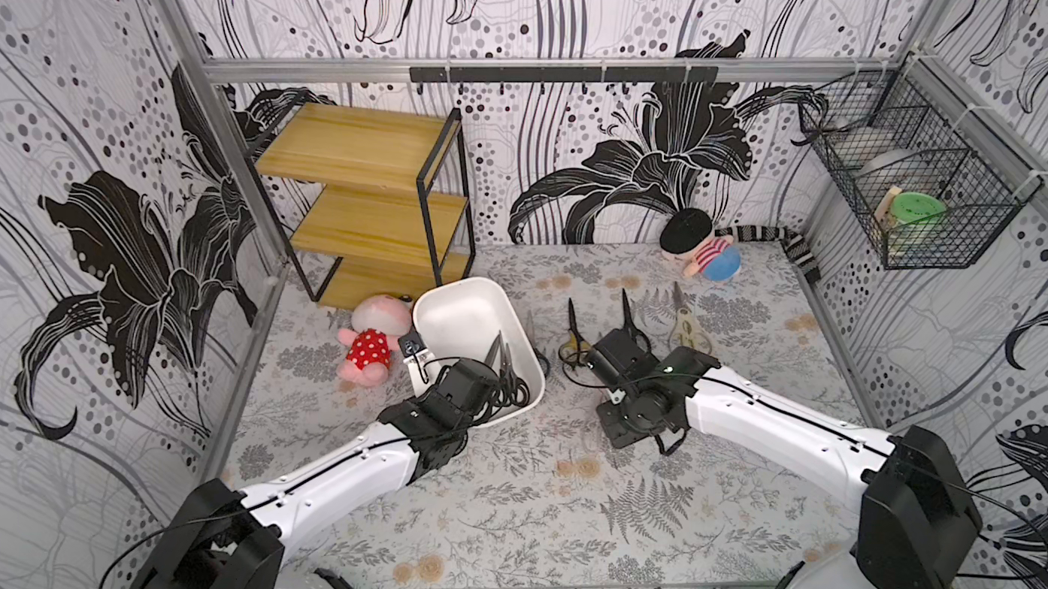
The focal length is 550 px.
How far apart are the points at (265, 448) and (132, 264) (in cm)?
36.4
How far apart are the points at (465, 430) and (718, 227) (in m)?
0.826
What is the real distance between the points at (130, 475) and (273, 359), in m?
0.304
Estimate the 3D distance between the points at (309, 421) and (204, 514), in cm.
55.0
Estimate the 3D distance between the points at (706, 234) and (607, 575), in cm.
70.8
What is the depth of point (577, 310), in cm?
112.4
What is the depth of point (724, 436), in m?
0.566
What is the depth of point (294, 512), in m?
0.464
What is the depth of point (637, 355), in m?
0.673
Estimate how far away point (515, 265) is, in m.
1.214
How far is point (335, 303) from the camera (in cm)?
112.0
